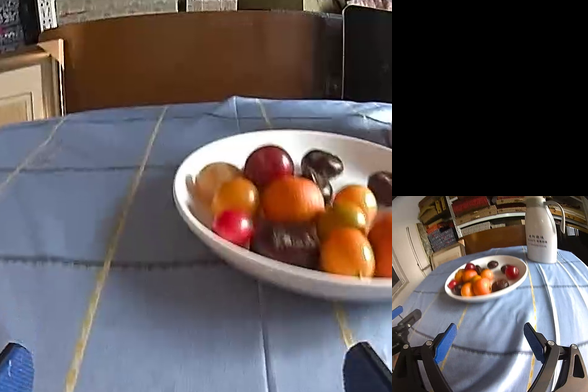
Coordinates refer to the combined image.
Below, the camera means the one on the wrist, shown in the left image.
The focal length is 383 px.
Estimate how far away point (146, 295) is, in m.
0.250
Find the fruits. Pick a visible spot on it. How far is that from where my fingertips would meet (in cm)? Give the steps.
Where the fingertips would meet: pixel (186, 341), depth ≈ 13.1 cm
Fruits: pixel (314, 208), depth ≈ 26.0 cm
Forward = object depth - fingertip depth = 26.0 - 13.1 = 12.9 cm
Right of the fingertips ≈ 9.0 cm
Down from the fingertips ≈ -5.9 cm
Straight-line distance = √(forward² + right² + down²) = √(12.9² + 9.0² + (-5.9)²) = 16.8 cm
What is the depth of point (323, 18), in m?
0.997
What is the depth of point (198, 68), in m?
1.091
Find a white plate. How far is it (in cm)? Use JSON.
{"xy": [317, 277], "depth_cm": 19.7}
